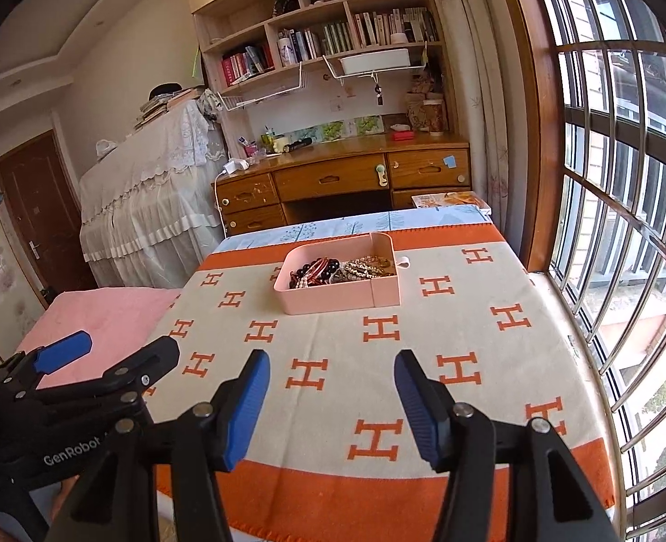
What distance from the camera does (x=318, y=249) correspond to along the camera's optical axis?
489 mm

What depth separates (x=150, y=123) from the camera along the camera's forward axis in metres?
1.266

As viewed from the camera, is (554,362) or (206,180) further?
(206,180)

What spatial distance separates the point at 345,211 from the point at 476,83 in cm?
88.0

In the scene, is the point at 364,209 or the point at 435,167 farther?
the point at 364,209

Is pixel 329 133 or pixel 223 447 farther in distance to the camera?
pixel 329 133

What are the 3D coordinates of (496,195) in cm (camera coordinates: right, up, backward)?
(66.3, 31.1, -97.0)

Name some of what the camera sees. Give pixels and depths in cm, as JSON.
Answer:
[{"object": "tray", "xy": [331, 299], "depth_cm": 38.7}]

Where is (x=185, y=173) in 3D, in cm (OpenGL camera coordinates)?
(-78.2, 52.7, -127.2)

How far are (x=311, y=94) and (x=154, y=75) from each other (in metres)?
1.074

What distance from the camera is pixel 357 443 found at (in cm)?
23.0

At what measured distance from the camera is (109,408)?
0.225 ft

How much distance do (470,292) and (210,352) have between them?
390 millimetres

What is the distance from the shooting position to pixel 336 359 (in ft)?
1.066

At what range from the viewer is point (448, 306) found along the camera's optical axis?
0.354 m

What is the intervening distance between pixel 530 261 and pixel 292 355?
930 mm

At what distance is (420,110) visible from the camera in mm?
1201

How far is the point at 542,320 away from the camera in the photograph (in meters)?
0.284
